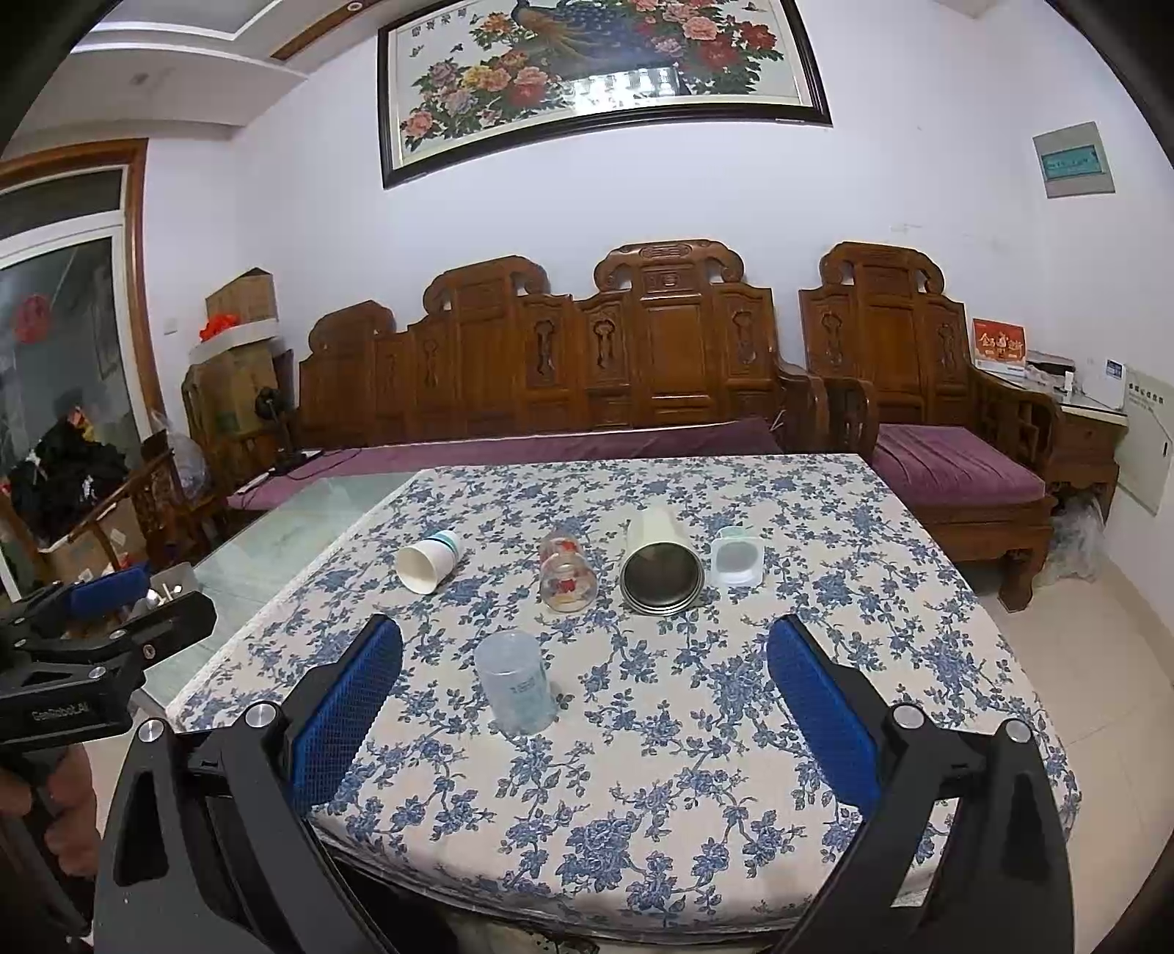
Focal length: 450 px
Q1. Dragging both straight at the camera, does the small white cup at 422,564 reach it after the translucent plastic cup at 507,660? Return JSON.
A1. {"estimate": "yes"}

Q2. Someone says the translucent plastic cup at 507,660 is nearer to the camera than the small white cup at 422,564. Are they right? Return JSON.
A2. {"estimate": "yes"}

